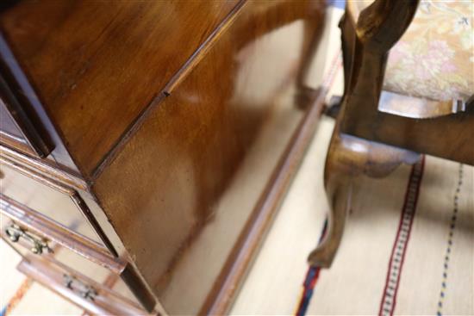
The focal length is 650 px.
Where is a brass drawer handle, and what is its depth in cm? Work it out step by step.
Pixel: (28, 236)
Edge pixels: (5, 228), (52, 251)
Span in the image = sqrt((52 - 5)^2 + (251 - 228)^2) = 52 px
True span: about 8.2 cm
Depth = focal length * true span / span in the image = 650 * 8.2 / 52 = 102.5 cm
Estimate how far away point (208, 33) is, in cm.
86.4
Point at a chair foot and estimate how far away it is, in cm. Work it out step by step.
Pixel: (342, 182)
Edge pixels: (309, 263), (371, 143)
Span in the image = sqrt((371 - 309)^2 + (263 - 143)^2) = 135 px
True span: about 23.7 cm
Depth = focal length * true span / span in the image = 650 * 23.7 / 135 = 114.1 cm
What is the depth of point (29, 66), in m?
0.664
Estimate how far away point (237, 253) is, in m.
1.303
